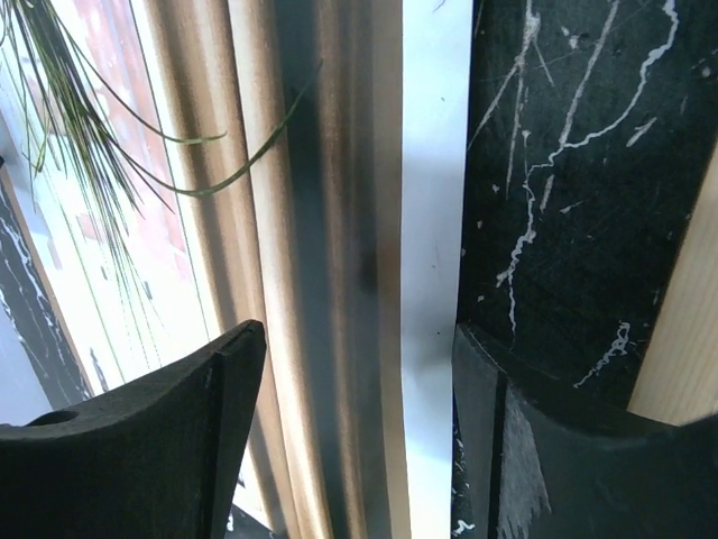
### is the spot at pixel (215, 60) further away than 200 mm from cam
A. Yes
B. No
B.

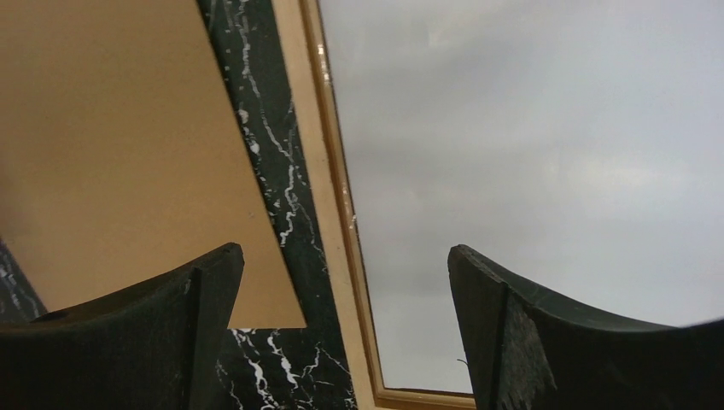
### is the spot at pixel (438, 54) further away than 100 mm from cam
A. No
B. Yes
B.

